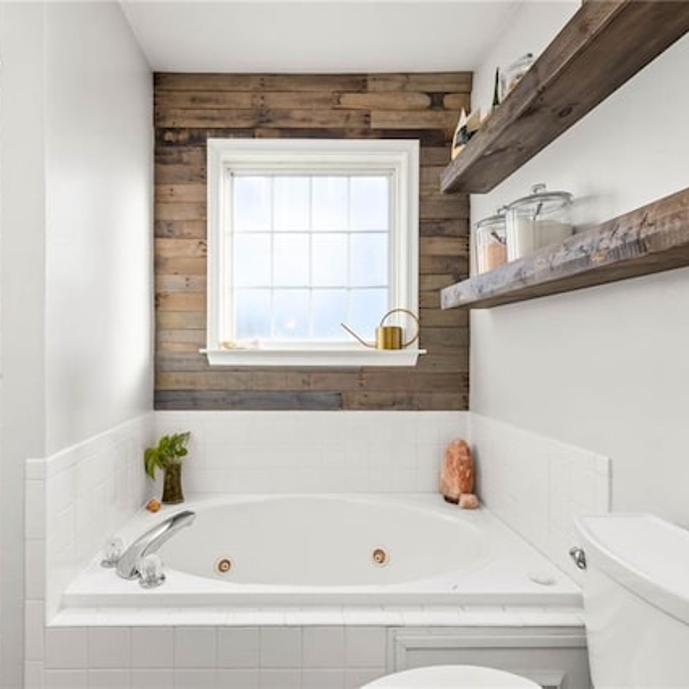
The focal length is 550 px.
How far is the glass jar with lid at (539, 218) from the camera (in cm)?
145.4
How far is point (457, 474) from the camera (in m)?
2.31
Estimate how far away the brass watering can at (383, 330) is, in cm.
239.6
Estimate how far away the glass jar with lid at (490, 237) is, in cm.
166.5
